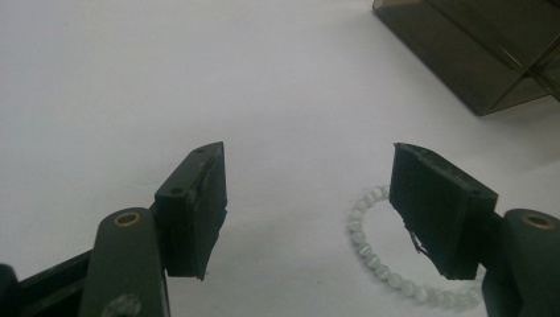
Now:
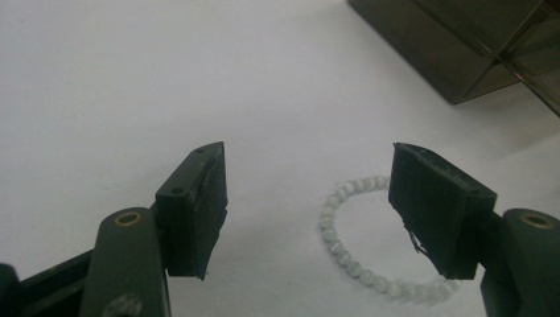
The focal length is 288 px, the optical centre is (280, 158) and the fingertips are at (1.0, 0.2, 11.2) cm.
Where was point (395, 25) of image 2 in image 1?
[421, 36]
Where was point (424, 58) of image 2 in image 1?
[450, 69]
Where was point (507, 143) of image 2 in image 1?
[534, 157]
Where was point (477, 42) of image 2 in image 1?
[507, 55]
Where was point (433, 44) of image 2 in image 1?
[461, 55]
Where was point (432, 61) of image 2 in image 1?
[458, 72]
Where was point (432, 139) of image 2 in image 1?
[457, 149]
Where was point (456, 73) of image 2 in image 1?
[483, 85]
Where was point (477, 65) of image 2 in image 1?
[506, 77]
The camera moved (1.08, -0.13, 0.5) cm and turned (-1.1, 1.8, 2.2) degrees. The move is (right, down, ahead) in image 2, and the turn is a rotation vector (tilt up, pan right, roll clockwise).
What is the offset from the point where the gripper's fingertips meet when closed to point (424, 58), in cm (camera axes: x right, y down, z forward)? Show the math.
Match in image 1: (450, 69)
Lens distortion: small, but there's too little parallax to triangulate reliably
Depth ≈ 19.3 cm
Right of the camera ≈ 9.8 cm
Down from the camera ≈ -6.8 cm
From the fingertips = (right, down, depth) − fingertips = (9.8, -6.8, 19.3) − (1.0, 0.2, 11.2) = (8.8, -7.0, 8.1) cm
Between the fingers? no
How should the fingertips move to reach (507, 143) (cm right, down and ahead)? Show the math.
Match in image 1: (534, 157)
Lens distortion: small
With the camera's turn undone = (534, 157) rotated by (1.1, -1.8, -2.2) degrees = (518, 142)
Parallax in x = 518 − 507 = 11 px
Pixels from centre = 518 − 280 = 238 px
Depth = (focal length × move right − pixels from centre × move ahead) / parallax = (288 × 1.08 − 238 × 0.5) / 11 = (311.04 − 119) / 11 = 192.04 / 11 = 17.5 cm
Right of the camera ≈ 14.0 cm
Down from the camera ≈ -1.0 cm
From the fingertips = (right, down, depth) − fingertips = (14.0, -1.0, 17.5) − (1.0, 0.2, 11.2) = (13.0, -1.2, 6.3) cm
Between the fingers? no
